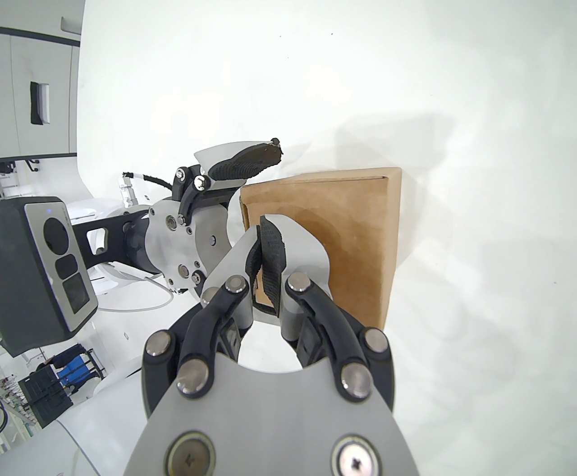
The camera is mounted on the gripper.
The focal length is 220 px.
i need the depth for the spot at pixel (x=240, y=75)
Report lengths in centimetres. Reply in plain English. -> Along the camera's viewing axis, the spot at pixel (x=240, y=75) is 19.6 cm out.
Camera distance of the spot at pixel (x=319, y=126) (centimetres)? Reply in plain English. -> The depth of the spot at pixel (x=319, y=126) is 17.2 cm.
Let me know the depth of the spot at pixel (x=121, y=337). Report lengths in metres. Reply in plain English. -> The z-distance from the camera to the spot at pixel (x=121, y=337) is 2.956 m.
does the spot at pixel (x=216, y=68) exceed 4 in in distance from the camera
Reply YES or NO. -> YES
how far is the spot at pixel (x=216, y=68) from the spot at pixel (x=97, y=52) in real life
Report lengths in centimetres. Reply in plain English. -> Between the spot at pixel (x=97, y=52) and the spot at pixel (x=216, y=68), the distance is 28.0 cm.
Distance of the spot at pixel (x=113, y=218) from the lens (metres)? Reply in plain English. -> The depth of the spot at pixel (x=113, y=218) is 0.174 m.
